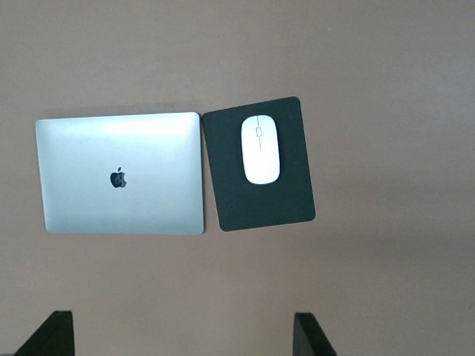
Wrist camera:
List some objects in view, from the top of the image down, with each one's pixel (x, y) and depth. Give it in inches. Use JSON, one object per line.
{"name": "white computer mouse", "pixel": [259, 132], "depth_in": 23.8}
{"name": "silver laptop", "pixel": [131, 174], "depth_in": 25.9}
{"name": "black mouse pad", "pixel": [240, 204], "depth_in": 25.4}

